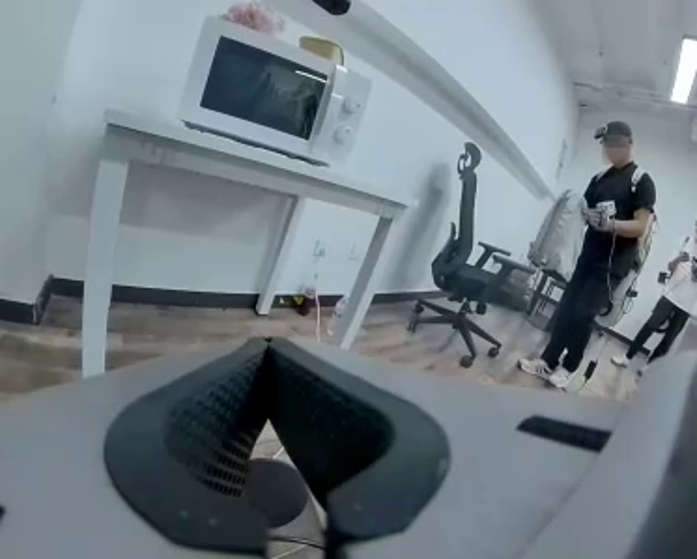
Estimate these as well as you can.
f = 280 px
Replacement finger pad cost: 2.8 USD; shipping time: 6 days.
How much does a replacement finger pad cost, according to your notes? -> A replacement finger pad costs 2.8 USD.
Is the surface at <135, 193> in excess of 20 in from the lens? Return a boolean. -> true
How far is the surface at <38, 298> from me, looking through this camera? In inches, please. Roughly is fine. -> The surface at <38, 298> sits about 23 in away.
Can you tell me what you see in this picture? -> I see a room with white walls and a wood-look floor, with a white microwave on a table, a black office chair, and people standing on the right, all viewed past a dark gripper.
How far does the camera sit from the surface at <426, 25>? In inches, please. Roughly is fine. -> Depth: 42 in.
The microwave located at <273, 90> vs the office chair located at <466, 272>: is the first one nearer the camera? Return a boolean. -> true
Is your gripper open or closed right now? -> The gripper's fingertips are touching, so it looks closed.
